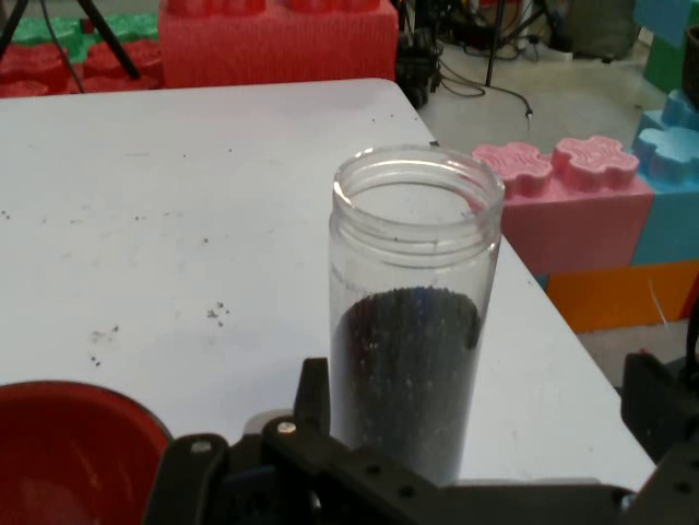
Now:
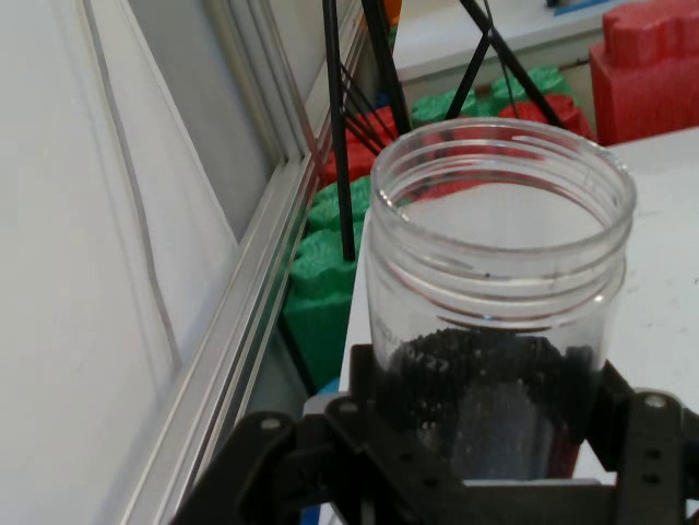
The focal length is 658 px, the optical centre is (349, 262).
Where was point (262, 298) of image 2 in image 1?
out of view
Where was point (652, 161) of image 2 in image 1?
[174, 108]
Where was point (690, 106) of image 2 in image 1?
[235, 67]
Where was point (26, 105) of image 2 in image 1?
out of view
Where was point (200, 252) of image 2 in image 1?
out of view
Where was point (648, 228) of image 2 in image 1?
[130, 165]
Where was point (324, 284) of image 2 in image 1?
out of view
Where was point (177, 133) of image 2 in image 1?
out of view
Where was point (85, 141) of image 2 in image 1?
out of view
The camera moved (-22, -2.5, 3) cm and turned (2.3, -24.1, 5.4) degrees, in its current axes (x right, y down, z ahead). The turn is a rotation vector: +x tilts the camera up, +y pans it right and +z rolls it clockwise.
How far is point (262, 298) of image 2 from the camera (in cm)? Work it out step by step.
In image 1: out of view, so can't triangulate
Depth ≈ 78.0 cm
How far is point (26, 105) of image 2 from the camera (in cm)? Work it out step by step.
In image 1: out of view, so can't triangulate
Depth ≈ 58.3 cm
